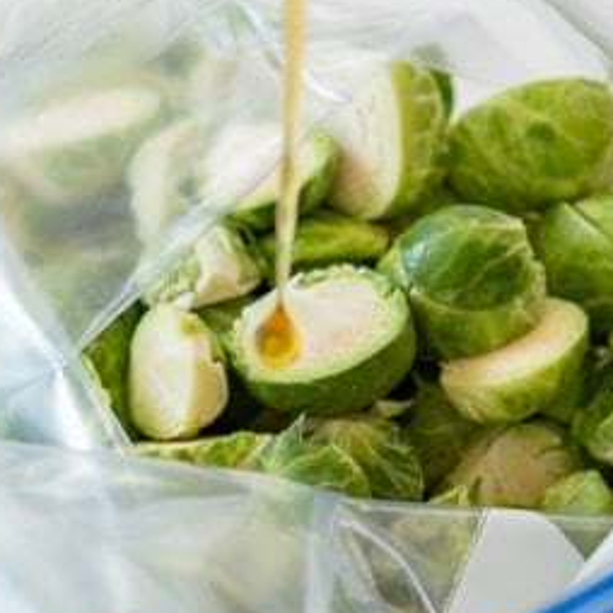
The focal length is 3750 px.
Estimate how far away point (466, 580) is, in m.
0.64
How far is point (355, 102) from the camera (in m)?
0.71
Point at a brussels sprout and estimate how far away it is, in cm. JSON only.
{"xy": [327, 343], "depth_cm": 67.3}
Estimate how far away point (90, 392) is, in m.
0.67
